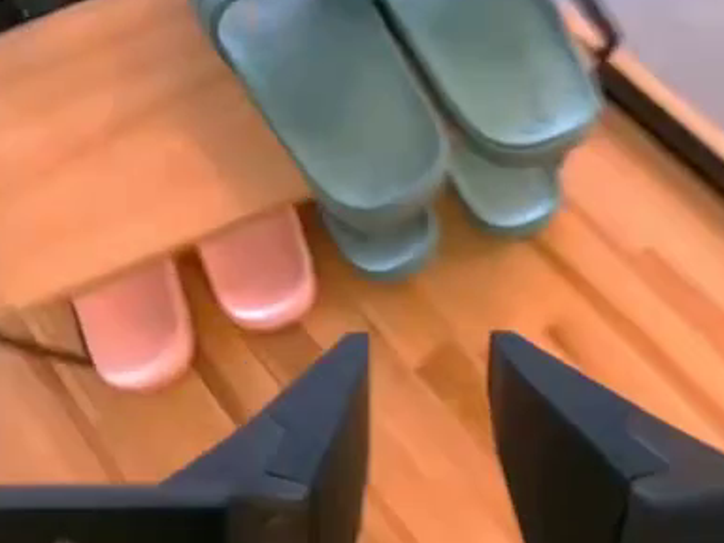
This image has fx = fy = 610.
### Length of the straight line joining point (14, 21) and point (470, 132)?
A: 31 in
B: 18 in
C: 10 in
B

### Looking at this photo, what's the depth of point (334, 206)?
A: 13 in
B: 27 in
A

### Order point (658, 378) and point (14, 21) by distance to the camera: which is closest?
A: point (658, 378)
B: point (14, 21)
A

### From this vantage point, how far off is point (153, 434)?
A: 29 in
B: 19 in
C: 8 in
D: 12 in
B

### Point (180, 323) to point (334, 206), how far?
A: 8 in
B: 12 in
A

